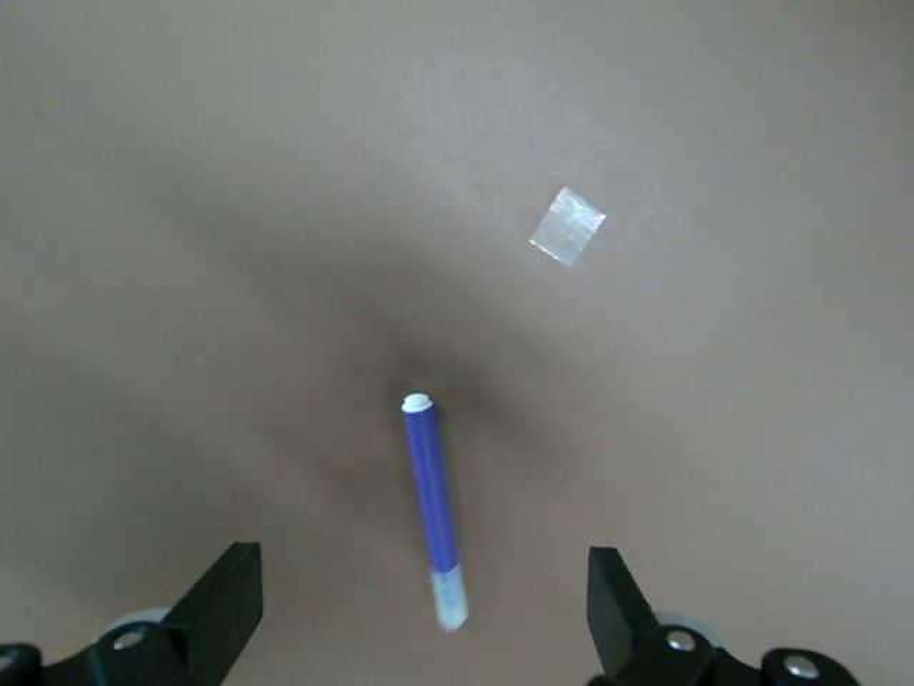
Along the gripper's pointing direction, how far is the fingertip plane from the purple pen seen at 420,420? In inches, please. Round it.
5 inches
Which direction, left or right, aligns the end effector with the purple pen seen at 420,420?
left
